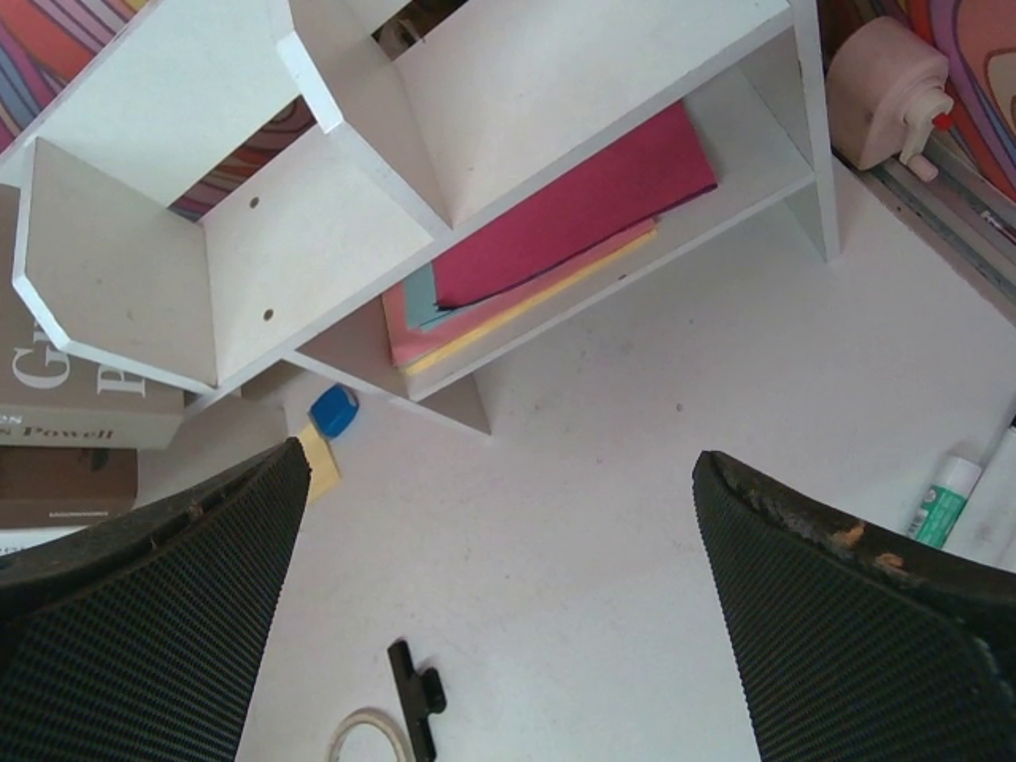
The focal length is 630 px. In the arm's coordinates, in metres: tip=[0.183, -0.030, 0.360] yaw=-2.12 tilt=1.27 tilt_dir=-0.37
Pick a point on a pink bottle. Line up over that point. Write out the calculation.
Pink bottle: pixel (886, 75)
Spot straight below the gripper: (753, 564)
Error right in the image ≈ 0.133 m
Error up in the image ≈ 0.311 m
Image right, in the arm's axes = (cos(yaw), sin(yaw)) = (cos(-2.12), sin(-2.12)) = (-0.522, -0.853)
Image up, in the arm's axes = (-sin(yaw), cos(yaw)) = (0.853, -0.522)
Move = error right * image right + error up * image up = 0.133 * (-0.522, -0.853) + 0.311 * (0.853, -0.522) = (0.196, -0.276) m
New position = tip + move = (0.183, -0.030) + (0.196, -0.276) = (0.379, -0.306) m
Length of the move = sqrt(0.196^2 + (-0.276)^2) = 0.339 m
Lined up already (within 0.02 m)? 0.339 >= 0.02, so no
